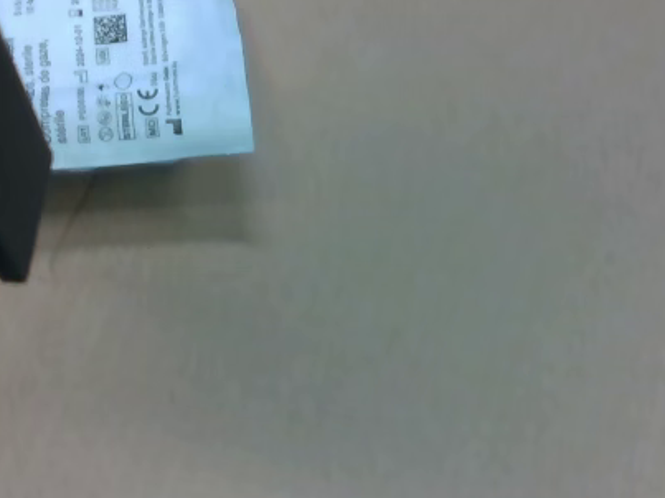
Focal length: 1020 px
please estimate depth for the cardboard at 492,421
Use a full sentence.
In this image, the depth of the cardboard at 492,421 is roughly 26.4 cm.
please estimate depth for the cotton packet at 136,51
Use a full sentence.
In this image, the depth of the cotton packet at 136,51 is roughly 25.9 cm.
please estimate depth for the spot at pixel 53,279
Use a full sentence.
In this image, the depth of the spot at pixel 53,279 is roughly 26.5 cm.
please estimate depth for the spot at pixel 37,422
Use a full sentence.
In this image, the depth of the spot at pixel 37,422 is roughly 25.0 cm.
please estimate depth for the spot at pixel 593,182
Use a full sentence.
In this image, the depth of the spot at pixel 593,182 is roughly 29.7 cm.
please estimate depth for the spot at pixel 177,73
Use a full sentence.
In this image, the depth of the spot at pixel 177,73 is roughly 25.7 cm.
